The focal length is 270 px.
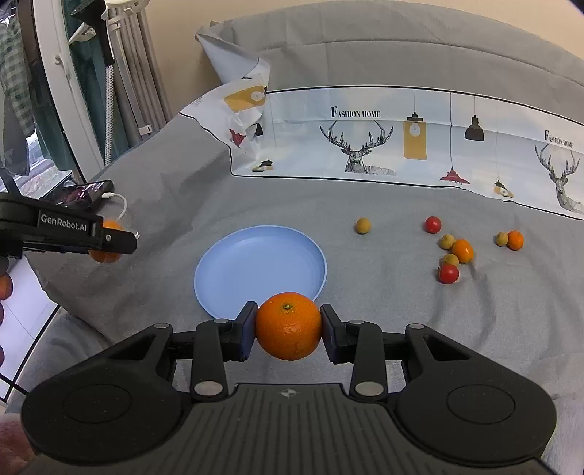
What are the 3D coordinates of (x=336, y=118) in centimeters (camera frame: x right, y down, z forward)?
(12.1, -32.9, 65.1)

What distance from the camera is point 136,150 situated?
1.513ft

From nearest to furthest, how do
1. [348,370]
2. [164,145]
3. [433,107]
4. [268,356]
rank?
[348,370] < [268,356] < [164,145] < [433,107]

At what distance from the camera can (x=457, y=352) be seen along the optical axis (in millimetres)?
70

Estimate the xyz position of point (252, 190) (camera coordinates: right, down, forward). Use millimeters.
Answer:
(-86, -123, 606)

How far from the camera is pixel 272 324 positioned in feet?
0.39

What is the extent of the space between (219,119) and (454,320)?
2.094 ft

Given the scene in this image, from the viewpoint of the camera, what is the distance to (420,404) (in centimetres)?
4.8

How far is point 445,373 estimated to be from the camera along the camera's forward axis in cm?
5.8

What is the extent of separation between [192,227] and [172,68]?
2.637 ft

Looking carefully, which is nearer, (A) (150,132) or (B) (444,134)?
(B) (444,134)

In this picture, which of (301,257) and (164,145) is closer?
(301,257)

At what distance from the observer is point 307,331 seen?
0.12 meters

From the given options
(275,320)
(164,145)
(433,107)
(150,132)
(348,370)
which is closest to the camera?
(275,320)

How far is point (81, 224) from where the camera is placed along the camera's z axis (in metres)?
0.12

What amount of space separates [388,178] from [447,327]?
381mm

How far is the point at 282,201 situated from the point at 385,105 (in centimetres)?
36.4

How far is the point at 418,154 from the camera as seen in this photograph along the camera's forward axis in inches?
24.18

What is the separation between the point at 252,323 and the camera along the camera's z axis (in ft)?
0.39

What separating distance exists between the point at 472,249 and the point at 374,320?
21.3cm

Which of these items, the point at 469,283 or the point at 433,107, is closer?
the point at 469,283

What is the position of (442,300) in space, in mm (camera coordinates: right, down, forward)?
(217, 79, 342)

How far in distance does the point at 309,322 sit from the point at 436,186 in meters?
0.55
